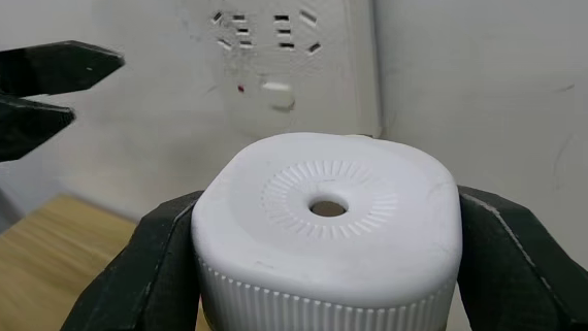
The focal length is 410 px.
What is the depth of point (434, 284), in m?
0.07
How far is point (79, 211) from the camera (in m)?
0.52
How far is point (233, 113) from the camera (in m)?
0.22
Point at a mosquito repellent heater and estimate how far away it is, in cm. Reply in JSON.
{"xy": [327, 236], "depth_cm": 7.8}
